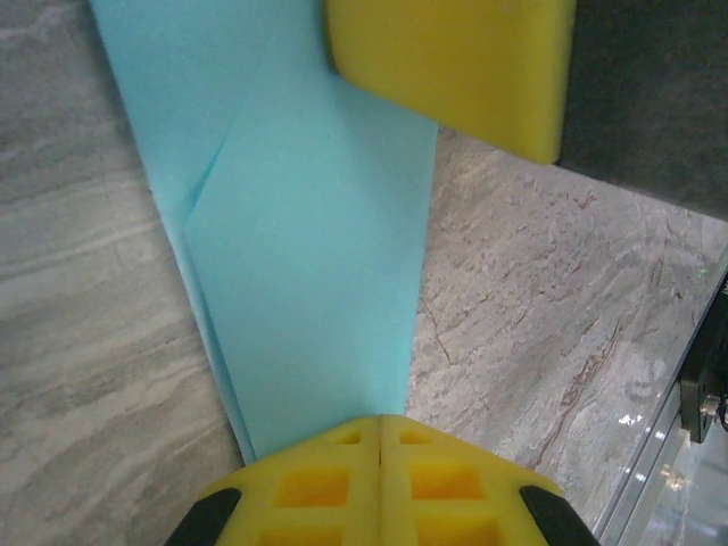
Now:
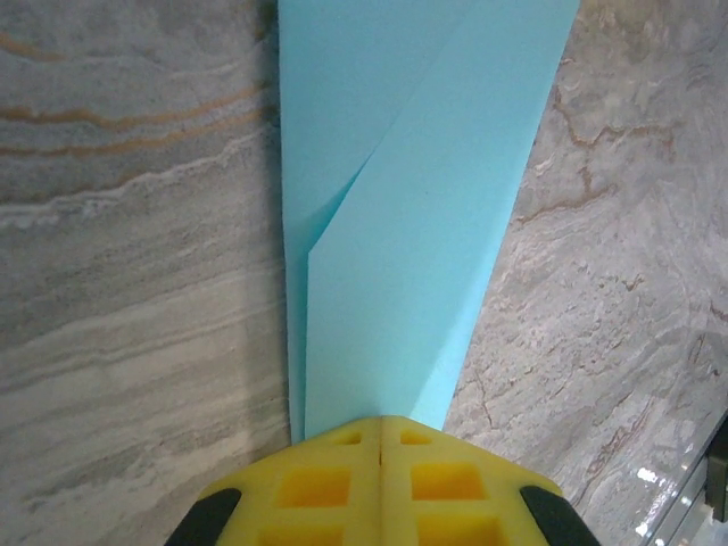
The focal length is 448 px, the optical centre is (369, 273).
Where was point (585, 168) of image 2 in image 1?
hidden
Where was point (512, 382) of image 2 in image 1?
[466, 312]
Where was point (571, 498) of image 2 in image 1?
[548, 434]
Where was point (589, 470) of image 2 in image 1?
[563, 402]
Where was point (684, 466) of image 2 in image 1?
[657, 395]
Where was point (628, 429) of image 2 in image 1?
[598, 357]
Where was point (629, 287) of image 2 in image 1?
[582, 205]
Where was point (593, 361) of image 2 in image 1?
[553, 286]
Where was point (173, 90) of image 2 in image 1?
out of view
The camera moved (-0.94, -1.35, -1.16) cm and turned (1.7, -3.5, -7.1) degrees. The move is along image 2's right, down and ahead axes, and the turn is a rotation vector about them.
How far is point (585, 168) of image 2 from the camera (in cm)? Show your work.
Same point in image 1: hidden, so can't triangulate
Depth ≈ 12.1 cm
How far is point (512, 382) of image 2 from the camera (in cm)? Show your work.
Same point in image 1: (466, 312)
Lens distortion: small
Corrected for the turn = (466, 312) rotated by (-1.7, 3.5, 7.1) degrees = (489, 340)
Disparity in y = 340 - 382 = -42 px
Pixels from centre = 340 - 273 = 67 px
Depth = (focal length * move down - pixels from centre * move ahead) / disparity = (448 * (-1.35) - 67 * (-1.16)) / (-42) = (-604.8 - (-77.72)) / (-42) = -527.08 / (-42) = 12.5 cm
